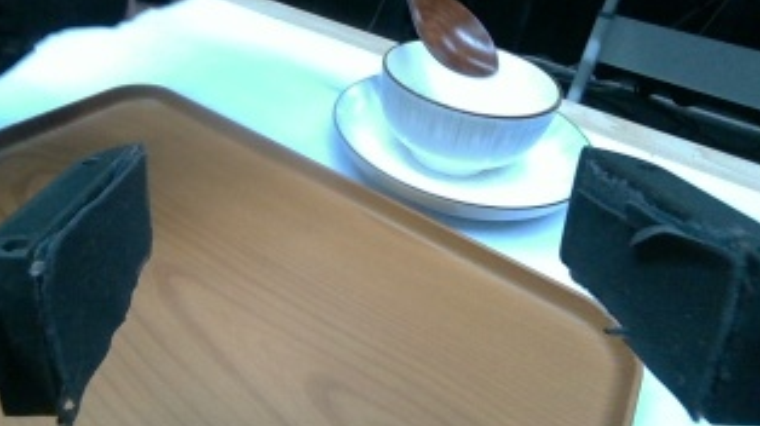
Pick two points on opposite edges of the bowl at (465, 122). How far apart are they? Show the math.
Actual size ~ 9.9 cm
Edge pixels: (383, 103), (549, 121)
Size in pixels = sqrt((549 - 383)**2 + (121 - 103)**2) = 167 px
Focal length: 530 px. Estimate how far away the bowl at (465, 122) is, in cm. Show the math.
Depth = focal length * actual size / size in pixels = 530 * 9.9 / 167 = 31.4 cm
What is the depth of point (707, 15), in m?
1.638
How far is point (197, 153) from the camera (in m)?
0.365
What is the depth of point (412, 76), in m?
0.375
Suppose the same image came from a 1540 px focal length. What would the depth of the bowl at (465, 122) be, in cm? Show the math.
Depth = focal length * actual size / size in pixels = 1540 * 9.9 / 167 = 91.3 cm
